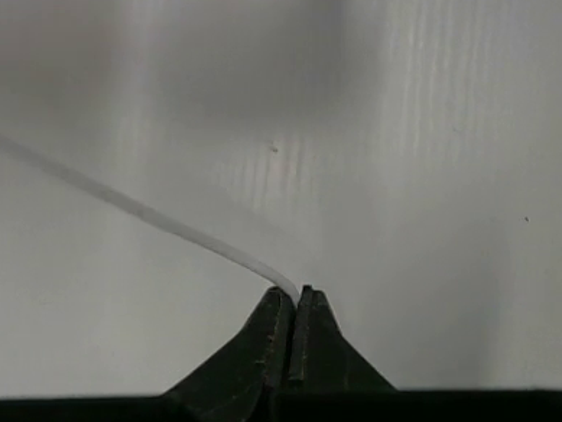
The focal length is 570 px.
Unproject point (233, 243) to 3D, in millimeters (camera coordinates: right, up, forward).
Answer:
(-17, -12, 205)

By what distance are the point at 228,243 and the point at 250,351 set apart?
108 mm

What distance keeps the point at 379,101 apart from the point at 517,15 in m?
0.057

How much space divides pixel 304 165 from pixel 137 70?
2.67 inches

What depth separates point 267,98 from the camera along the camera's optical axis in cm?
20.2

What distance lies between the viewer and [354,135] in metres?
0.200

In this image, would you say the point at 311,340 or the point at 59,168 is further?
the point at 59,168

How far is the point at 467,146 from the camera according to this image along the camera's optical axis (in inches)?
7.72

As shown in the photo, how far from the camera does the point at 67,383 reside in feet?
0.698

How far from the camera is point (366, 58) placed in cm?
19.9

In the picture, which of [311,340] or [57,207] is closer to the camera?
[311,340]

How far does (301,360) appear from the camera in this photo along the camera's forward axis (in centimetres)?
9.4

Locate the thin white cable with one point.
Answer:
[75, 178]

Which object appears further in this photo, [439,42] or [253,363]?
[439,42]

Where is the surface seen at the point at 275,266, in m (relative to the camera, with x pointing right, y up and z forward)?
(-0.002, -0.020, 0.204)

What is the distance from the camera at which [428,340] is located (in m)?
0.199

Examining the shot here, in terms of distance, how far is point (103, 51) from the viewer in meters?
0.207
